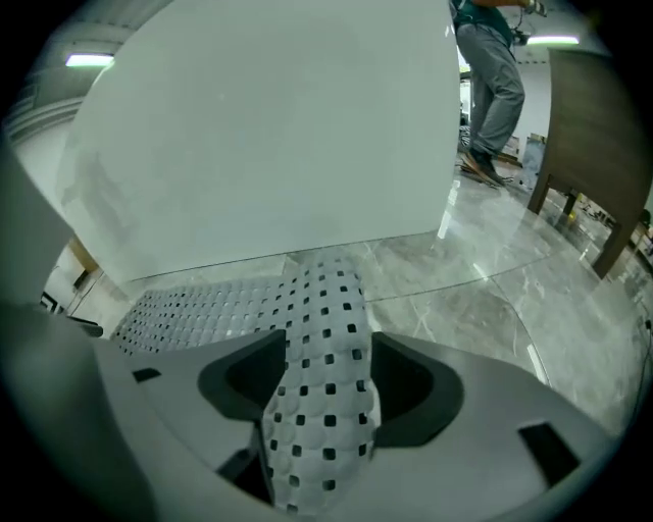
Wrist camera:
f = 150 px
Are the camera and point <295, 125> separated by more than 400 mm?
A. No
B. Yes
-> A
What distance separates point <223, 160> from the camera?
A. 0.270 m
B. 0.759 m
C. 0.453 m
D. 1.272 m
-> A
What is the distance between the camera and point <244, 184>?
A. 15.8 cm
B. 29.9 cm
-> B
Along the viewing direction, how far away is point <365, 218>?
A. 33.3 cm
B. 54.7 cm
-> A
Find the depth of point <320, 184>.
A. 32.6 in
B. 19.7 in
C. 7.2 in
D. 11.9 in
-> D
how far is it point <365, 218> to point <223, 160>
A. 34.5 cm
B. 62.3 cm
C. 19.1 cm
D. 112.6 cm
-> A
